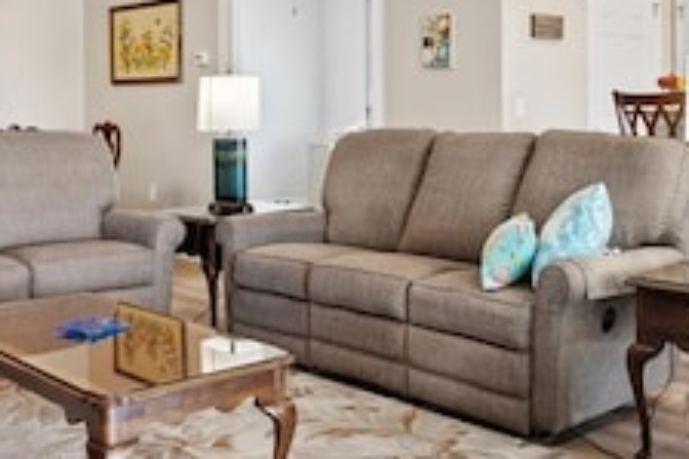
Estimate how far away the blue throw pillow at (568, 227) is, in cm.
348.8
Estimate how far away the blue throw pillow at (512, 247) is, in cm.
351.6
